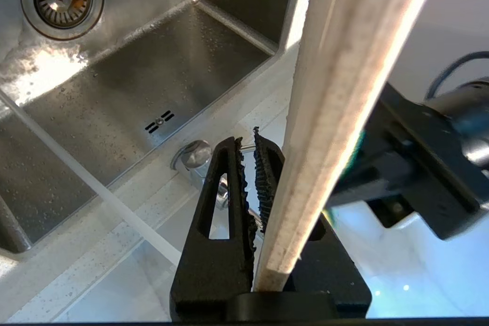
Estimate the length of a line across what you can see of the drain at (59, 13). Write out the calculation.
Real size ~ 10.7 cm
Opposite edges: (24, 13), (100, 13)
Size in pixels = 100 - 24 = 76 px
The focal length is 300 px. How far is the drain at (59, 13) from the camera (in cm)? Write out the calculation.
Depth = focal length * real size / size in pixels = 300 * 10.7 / 76 = 42.2 cm
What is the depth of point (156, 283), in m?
0.46
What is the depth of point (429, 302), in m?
0.48
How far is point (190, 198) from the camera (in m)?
0.52
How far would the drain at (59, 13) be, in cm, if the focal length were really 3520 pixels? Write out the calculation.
Depth = focal length * real size / size in pixels = 3520 * 10.7 / 76 = 495.6 cm
